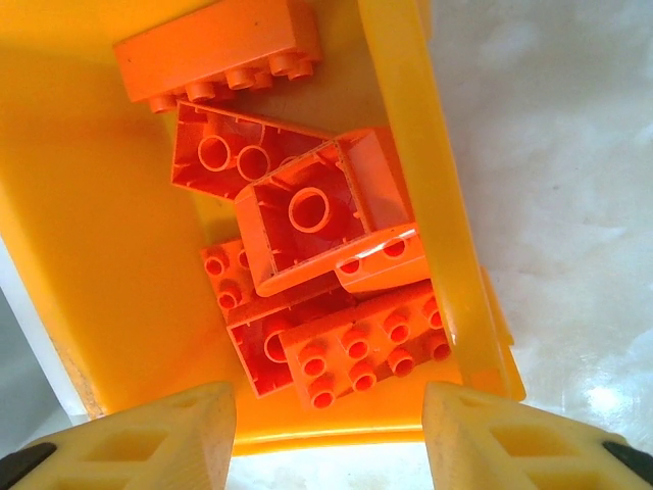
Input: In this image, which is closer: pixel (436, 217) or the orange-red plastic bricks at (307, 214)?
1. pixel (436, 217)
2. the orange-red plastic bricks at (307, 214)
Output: 1
